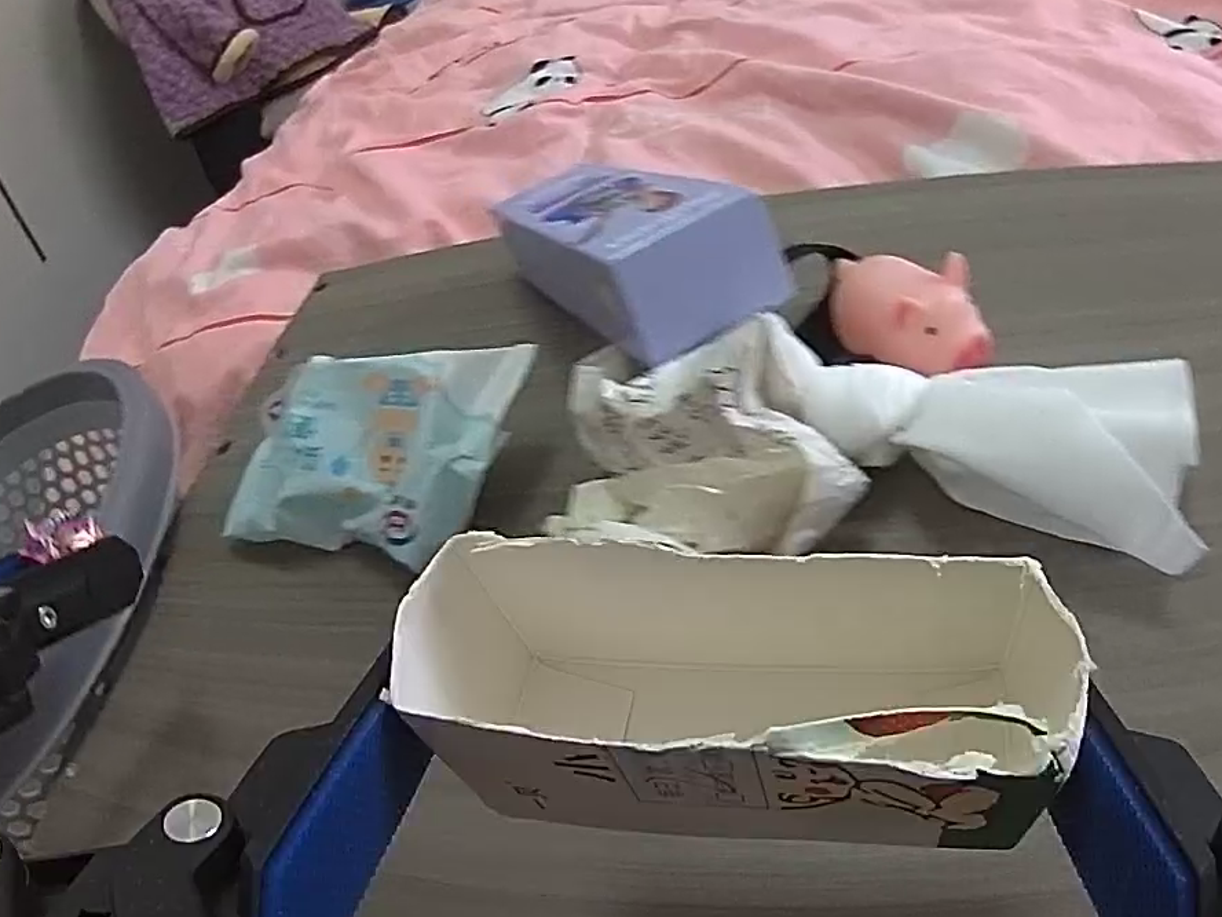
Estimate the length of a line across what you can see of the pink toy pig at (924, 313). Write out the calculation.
Physical size: about 4.7 cm
Opposite edges: (826, 316), (981, 312)
Size in the image = sqrt((981 - 826)^2 + (316 - 312)^2) = 155 px
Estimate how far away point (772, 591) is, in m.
0.10
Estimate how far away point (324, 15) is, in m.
1.38
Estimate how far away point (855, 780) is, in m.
0.09
